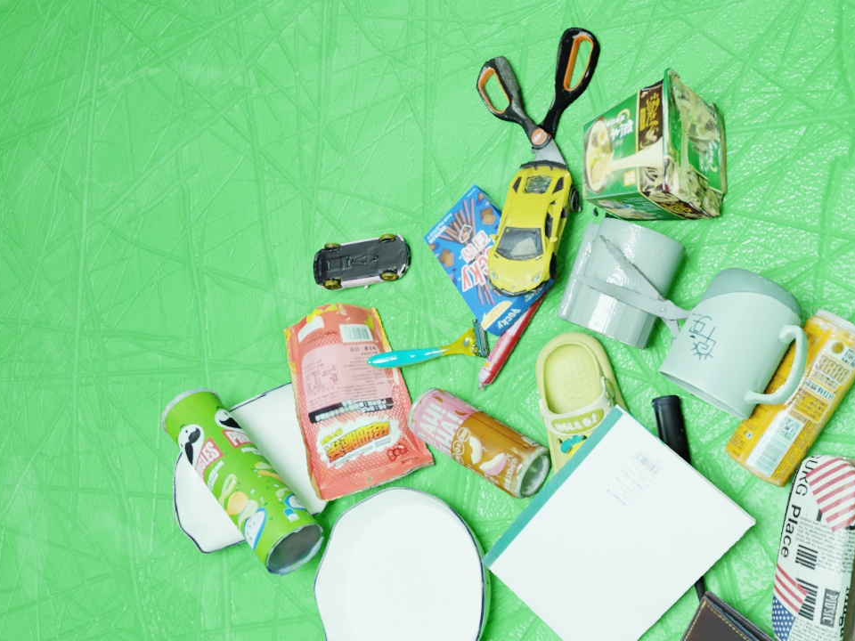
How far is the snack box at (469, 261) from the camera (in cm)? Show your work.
Opposite edges: (448, 210), (523, 313)
True size: about 13.4 cm
Size in pixels = sqrt((523 - 448)^2 + (313 - 210)^2) = 127 px
Focal length: about 820 px
Depth = focal length * true size / size in pixels = 820 * 13.4 / 127 = 86.5 cm
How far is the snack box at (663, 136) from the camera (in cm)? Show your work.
Opposite edges: (668, 69), (668, 219)
True size: about 14.1 cm
Size in pixels = 219 - 69 = 150 px
Depth = focal length * true size / size in pixels = 820 * 14.1 / 150 = 77.1 cm
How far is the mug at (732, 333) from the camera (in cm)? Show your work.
Opposite edges: (781, 286), (710, 404)
True size: about 11.3 cm
Size in pixels = sqrt((781 - 710)^2 + (404 - 286)^2) = 138 px
Depth = focal length * true size / size in pixels = 820 * 11.3 / 138 = 67.1 cm
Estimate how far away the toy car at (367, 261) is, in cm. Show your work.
Opposite edges: (313, 270), (410, 254)
True size: about 11.4 cm
Size in pixels = sqrt((410 - 313)^2 + (270 - 254)^2) = 98 px
Depth = focal length * true size / size in pixels = 820 * 11.4 / 98 = 95.4 cm
